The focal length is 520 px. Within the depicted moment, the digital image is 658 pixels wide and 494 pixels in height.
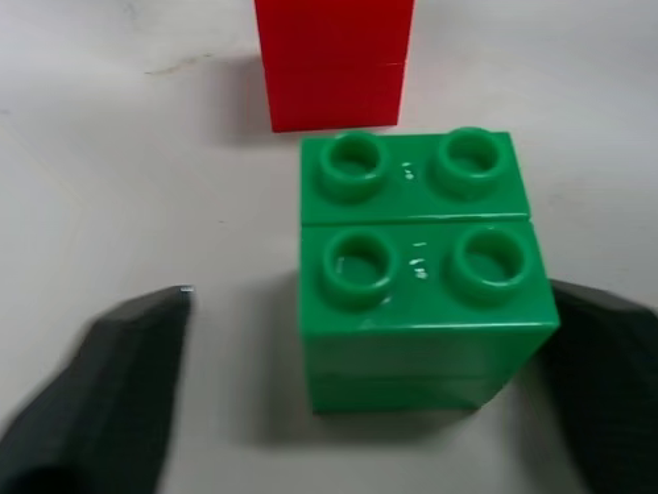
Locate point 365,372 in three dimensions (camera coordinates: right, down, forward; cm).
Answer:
(0.5, 1.8, 7.4)

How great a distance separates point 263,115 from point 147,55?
3.8 centimetres

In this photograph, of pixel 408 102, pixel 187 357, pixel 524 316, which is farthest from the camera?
pixel 408 102

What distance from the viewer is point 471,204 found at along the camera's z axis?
2.95 inches

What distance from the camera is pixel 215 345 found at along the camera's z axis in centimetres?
9.3

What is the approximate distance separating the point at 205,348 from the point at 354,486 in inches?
1.38

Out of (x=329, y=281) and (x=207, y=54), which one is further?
(x=207, y=54)

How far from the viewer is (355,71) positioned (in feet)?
0.367

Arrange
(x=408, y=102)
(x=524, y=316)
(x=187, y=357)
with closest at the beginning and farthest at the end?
(x=524, y=316), (x=187, y=357), (x=408, y=102)

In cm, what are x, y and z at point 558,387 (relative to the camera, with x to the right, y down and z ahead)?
(3.8, 2.4, 8.6)

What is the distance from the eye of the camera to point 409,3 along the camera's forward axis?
0.325 feet

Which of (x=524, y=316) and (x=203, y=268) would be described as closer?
(x=524, y=316)

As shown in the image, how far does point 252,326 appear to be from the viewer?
0.311ft

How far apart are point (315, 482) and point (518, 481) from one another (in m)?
0.032

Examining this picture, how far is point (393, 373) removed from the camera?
74mm

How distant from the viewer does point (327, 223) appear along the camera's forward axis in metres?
0.074

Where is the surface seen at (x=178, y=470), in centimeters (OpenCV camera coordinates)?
(-2.4, 3.6, 8.0)

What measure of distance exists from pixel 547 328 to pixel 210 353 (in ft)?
0.184

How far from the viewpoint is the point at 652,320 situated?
0.248 feet

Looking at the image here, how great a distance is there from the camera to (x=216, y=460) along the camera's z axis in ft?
0.267

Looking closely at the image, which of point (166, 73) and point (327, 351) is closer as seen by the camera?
point (327, 351)

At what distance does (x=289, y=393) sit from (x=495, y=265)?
41 mm

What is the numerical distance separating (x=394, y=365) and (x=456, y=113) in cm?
7.2
